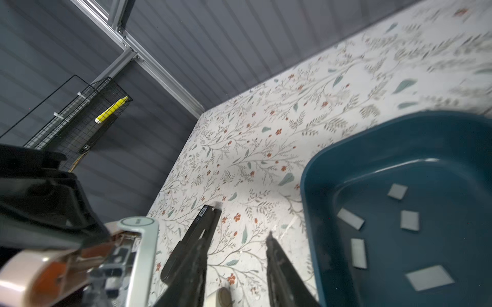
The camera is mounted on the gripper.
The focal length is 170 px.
Prompt: Looking at this photo directly, which side of the picture is the staples on, left or right?
A. right B. left
Response: A

Prompt: Should a stitched panorama frame go on the left or right edge to reveal more space on the staples's side of the gripper?
A. left B. right
Response: B

